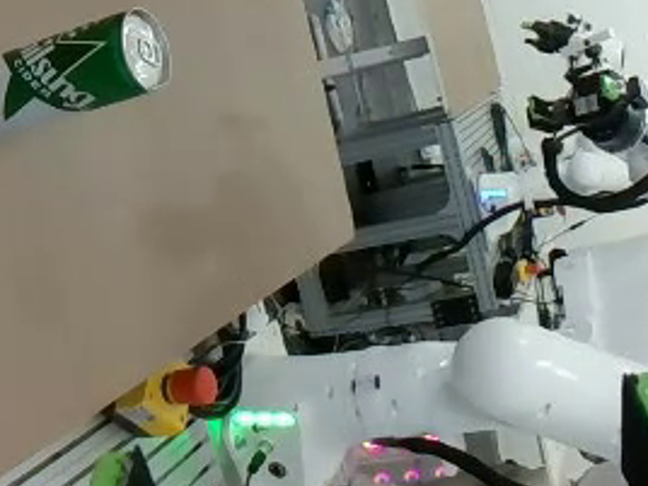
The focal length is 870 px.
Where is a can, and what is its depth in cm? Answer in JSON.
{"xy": [112, 59], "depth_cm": 49.1}
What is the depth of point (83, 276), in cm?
61.5
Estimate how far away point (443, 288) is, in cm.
278.4
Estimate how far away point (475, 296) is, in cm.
264.9
